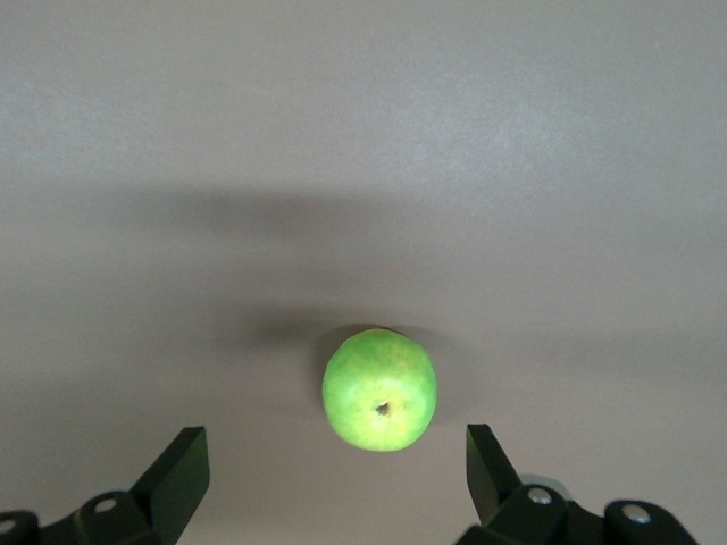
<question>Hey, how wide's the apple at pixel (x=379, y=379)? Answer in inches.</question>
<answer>2.9 in</answer>
